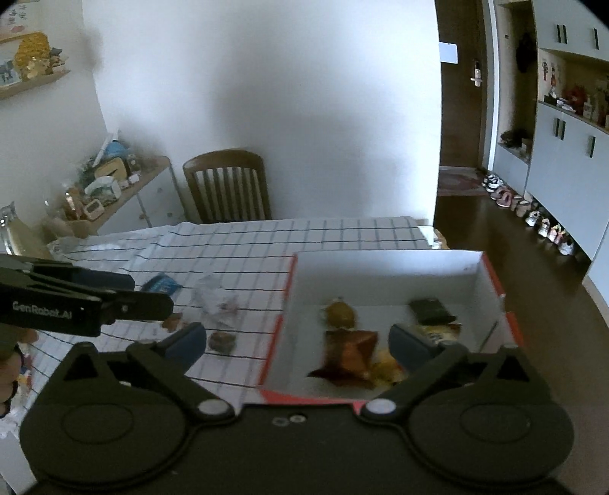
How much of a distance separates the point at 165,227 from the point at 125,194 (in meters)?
0.495

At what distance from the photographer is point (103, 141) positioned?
116.9 centimetres

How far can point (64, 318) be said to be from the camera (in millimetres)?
116

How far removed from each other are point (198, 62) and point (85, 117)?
664mm

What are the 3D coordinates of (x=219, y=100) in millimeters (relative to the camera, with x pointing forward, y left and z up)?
(1095, 358, 717)

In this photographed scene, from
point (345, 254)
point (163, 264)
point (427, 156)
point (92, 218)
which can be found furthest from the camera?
point (427, 156)

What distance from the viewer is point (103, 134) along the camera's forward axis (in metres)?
1.157

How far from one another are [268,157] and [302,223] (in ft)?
2.331

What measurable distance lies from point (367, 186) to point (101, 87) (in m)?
1.516

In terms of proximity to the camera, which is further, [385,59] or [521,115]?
[521,115]

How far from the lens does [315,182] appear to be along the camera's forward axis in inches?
51.49

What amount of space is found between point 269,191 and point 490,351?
122.5cm

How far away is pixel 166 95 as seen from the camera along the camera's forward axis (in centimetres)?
108.0

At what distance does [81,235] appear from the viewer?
2.654ft

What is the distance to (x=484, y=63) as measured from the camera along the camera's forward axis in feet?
6.061

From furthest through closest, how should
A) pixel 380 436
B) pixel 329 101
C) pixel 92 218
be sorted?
pixel 329 101 → pixel 92 218 → pixel 380 436

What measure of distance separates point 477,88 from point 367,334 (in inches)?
120.80

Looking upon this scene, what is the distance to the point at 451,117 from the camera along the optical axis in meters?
2.335

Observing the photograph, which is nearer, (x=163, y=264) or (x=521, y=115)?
(x=163, y=264)

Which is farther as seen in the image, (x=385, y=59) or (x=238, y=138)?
(x=238, y=138)

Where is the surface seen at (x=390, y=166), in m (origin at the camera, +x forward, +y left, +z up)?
(1.210, -0.421, 0.430)

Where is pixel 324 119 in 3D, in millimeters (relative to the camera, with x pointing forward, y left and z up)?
(1114, -112, 606)

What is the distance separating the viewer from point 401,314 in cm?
42.6
